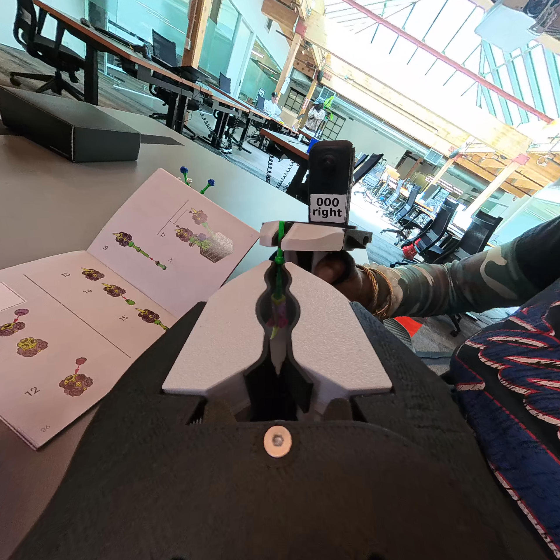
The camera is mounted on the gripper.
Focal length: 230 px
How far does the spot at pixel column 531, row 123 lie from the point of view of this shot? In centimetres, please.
472.1 cm.
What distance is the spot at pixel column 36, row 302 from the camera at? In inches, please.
6.2 in.
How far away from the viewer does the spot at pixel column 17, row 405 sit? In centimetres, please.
11.6 cm.
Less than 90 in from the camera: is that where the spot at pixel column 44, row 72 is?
No.
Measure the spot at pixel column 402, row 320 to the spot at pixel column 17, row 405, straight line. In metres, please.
1.271 m.
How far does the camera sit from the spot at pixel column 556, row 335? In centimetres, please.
19.6 cm.
